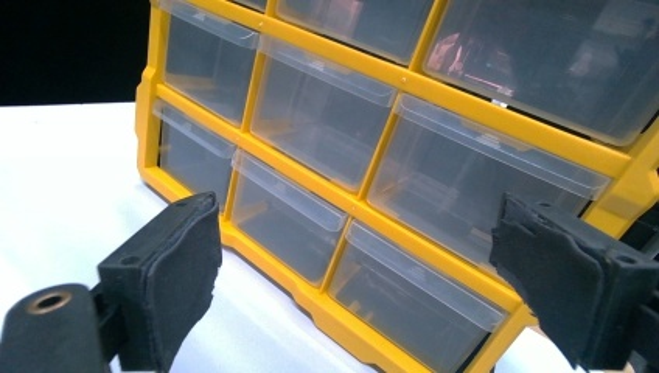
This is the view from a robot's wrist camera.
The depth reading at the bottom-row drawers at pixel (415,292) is 9.5 inches.
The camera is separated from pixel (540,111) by 7.0 inches.
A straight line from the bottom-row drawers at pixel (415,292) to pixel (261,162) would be 6.3 inches long.
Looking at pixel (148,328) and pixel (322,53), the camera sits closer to pixel (148,328).
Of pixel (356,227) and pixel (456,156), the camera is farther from pixel (356,227).
